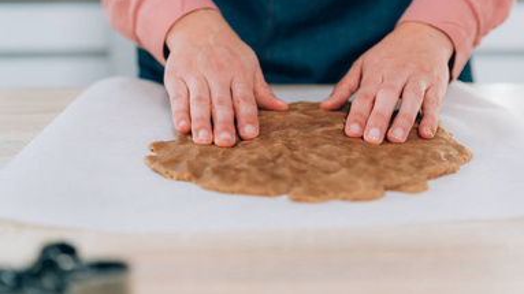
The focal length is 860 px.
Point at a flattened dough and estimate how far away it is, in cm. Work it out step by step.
Pixel: (309, 160)
Edge pixels: (145, 160), (468, 157)
Apparent size = √((468 - 145)² + (160 - 157)²) = 323 px
Real size ≈ 32.0 cm
Distance from the camera = focal length · real size / apparent size = 860 · 32.0 / 323 = 85.2 cm
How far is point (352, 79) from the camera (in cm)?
100.6
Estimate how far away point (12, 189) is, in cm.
78.3
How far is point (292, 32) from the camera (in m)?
1.168
